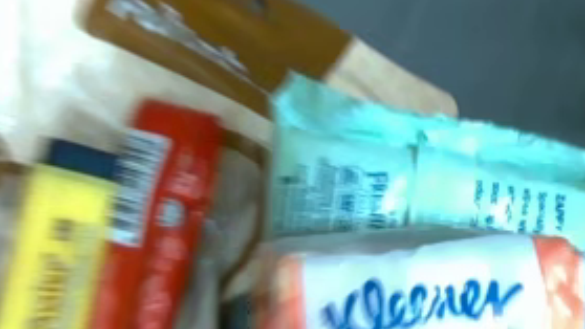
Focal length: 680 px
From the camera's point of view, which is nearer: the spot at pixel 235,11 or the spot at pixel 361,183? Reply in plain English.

Of the spot at pixel 235,11 and the spot at pixel 361,183, the shallower in depth is the spot at pixel 361,183.

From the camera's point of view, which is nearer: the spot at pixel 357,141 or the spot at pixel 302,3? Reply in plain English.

Of the spot at pixel 357,141 and the spot at pixel 302,3, the shallower in depth is the spot at pixel 357,141.

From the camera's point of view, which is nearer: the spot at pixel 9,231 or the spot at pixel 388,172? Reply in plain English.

Of the spot at pixel 9,231 and the spot at pixel 388,172, the shallower in depth is the spot at pixel 388,172.

